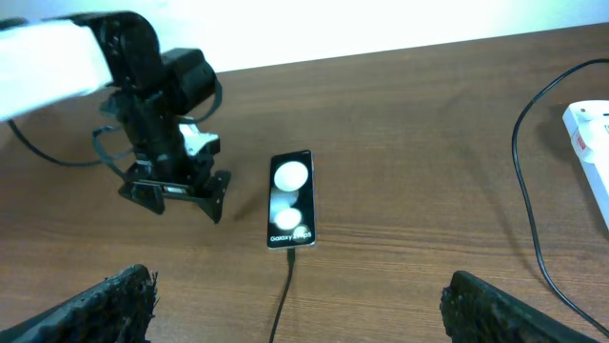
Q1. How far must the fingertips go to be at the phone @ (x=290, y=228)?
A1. about 14.0 inches

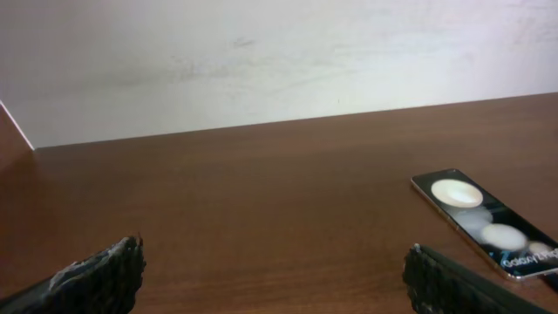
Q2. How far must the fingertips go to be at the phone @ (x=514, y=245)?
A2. about 12.1 inches

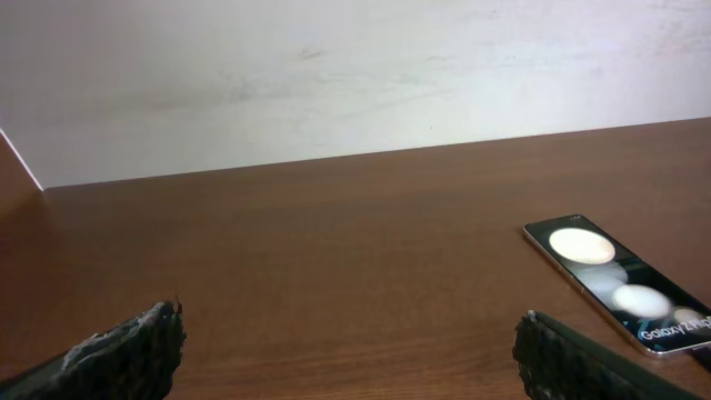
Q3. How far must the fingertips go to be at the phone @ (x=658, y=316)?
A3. about 12.0 inches

